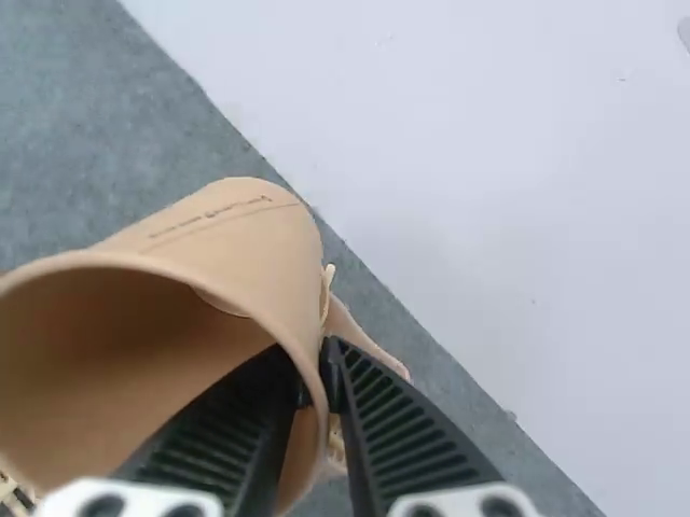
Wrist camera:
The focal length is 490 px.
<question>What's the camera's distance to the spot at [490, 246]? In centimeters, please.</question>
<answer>The spot at [490, 246] sits about 42.7 centimeters away.</answer>
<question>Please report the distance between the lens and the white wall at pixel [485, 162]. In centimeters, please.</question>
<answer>Maybe 39.1 centimeters.</answer>
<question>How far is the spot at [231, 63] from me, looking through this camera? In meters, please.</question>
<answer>0.461 meters.</answer>
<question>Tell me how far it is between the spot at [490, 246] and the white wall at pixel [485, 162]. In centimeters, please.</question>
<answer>My estimate is 7.7 centimeters.</answer>
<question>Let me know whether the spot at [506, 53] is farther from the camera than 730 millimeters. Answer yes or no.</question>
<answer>no</answer>
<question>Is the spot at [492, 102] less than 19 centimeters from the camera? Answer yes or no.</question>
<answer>no</answer>
